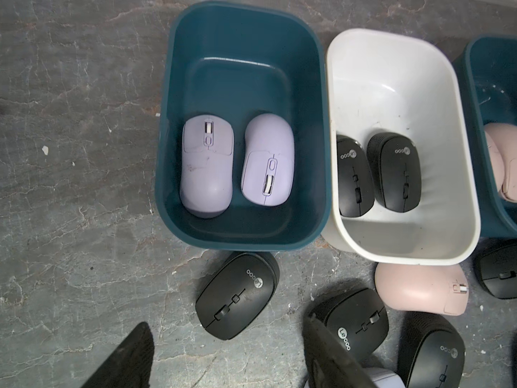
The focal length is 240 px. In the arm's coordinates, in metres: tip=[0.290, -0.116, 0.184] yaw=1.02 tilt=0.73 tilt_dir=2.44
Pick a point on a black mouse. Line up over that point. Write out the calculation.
Black mouse: pixel (237, 296)
Where the gripper would land: (209, 298)
Offset right in the image: about 0.028 m
Offset up in the image: about 0.003 m
Image right, in the arm's axes = (cos(yaw), sin(yaw)) = (cos(1.02), sin(1.02)) = (0.523, 0.852)
Image up, in the arm's axes = (-sin(yaw), cos(yaw)) = (-0.852, 0.523)
Move = offset right * image right + offset up * image up = 0.028 * (0.523, 0.852) + 0.003 * (-0.852, 0.523) = (0.012, 0.025) m
Goal = tip + move = (0.290, -0.116) + (0.012, 0.025) = (0.302, -0.091) m
Length of the move = sqrt(0.012^2 + 0.025^2) = 0.028 m
Lined up before the move (within 0.02 m)? 0.028 >= 0.02, so no
